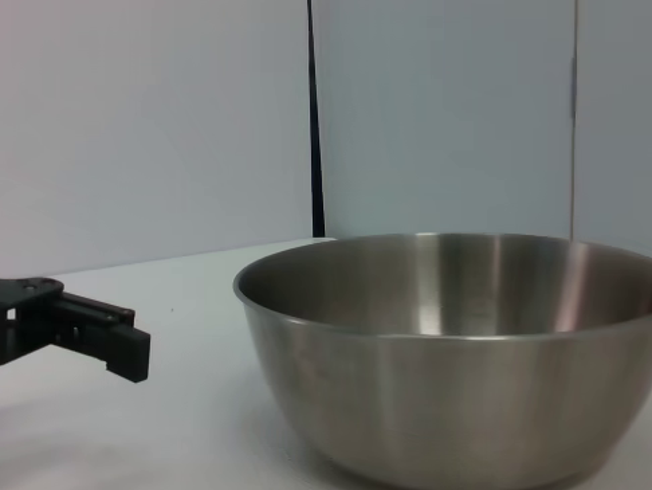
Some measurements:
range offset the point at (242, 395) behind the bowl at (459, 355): 19 cm
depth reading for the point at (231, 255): 92 cm
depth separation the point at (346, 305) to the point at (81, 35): 32 cm
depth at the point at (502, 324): 48 cm
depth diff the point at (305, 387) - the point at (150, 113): -51 cm
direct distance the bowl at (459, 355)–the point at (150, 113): 63 cm
